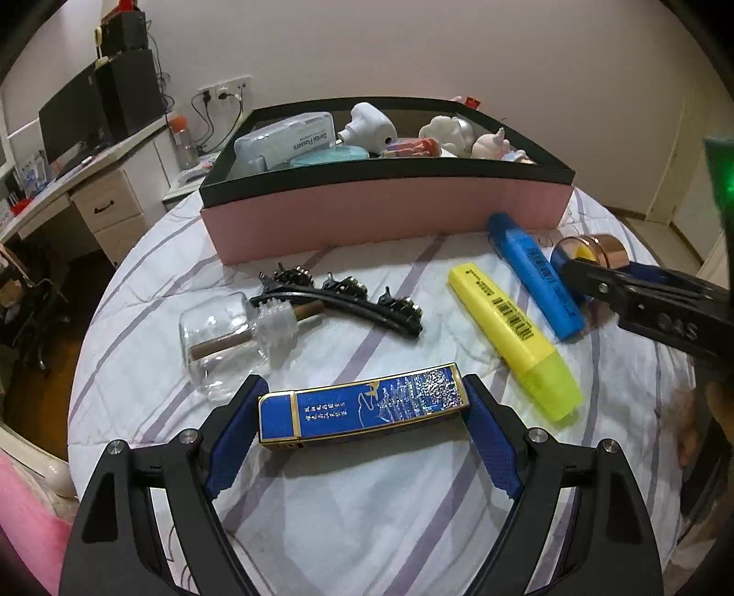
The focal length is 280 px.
The blue case at x=363, y=411 — depth? I need it in inches. Answer: 3.7
Tell me how far it is between the surface at x=358, y=58 and the blue case at x=363, y=411. I need it in inches. Answer: 52.5
At what distance from the camera does the surface at x=406, y=199 appear? I need it in inches. Answer: 6.6
the surface at x=143, y=233 further than 20 inches from cam Answer: yes
